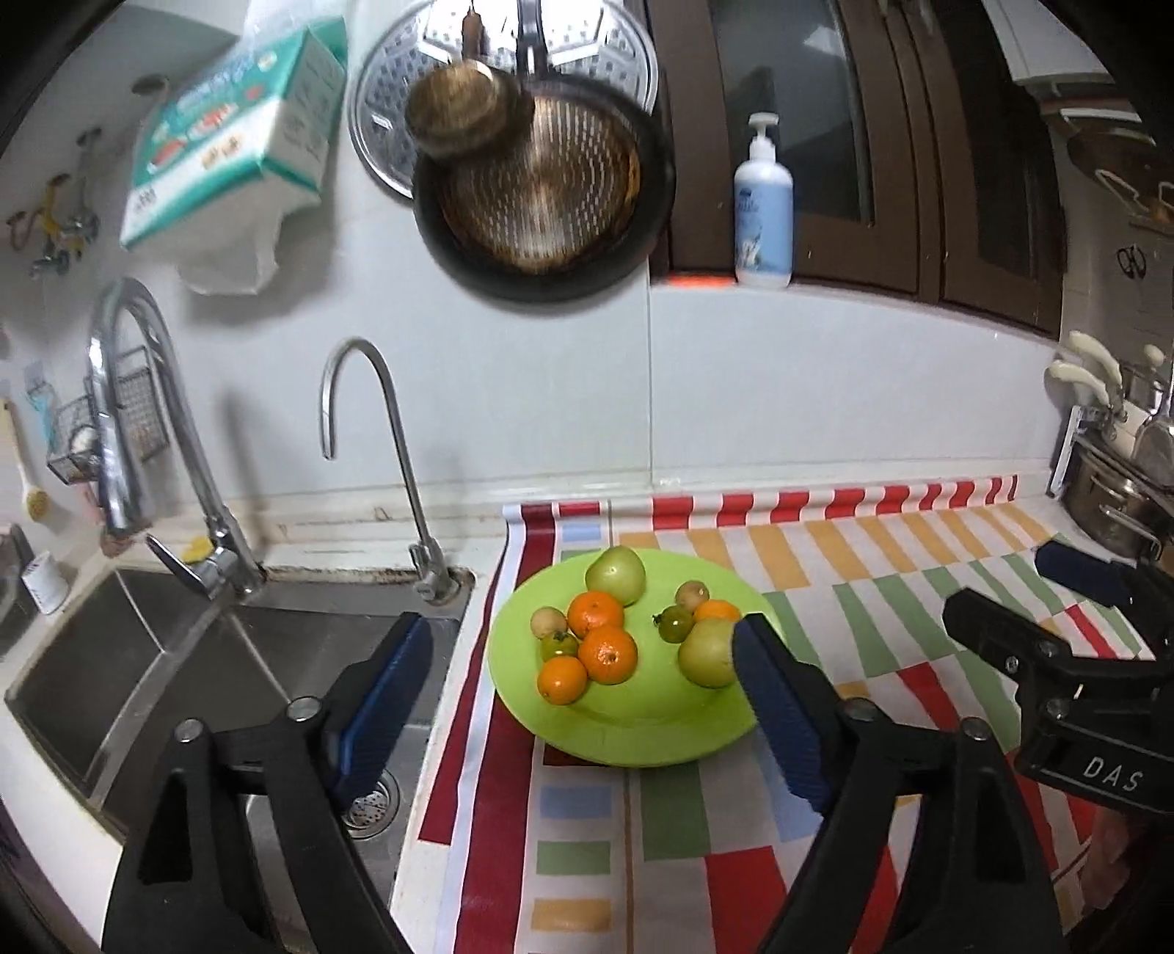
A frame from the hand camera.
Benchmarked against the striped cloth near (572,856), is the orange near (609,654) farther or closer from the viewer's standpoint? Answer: farther
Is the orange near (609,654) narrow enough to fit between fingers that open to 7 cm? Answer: yep
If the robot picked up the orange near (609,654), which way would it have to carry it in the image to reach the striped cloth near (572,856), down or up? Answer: down
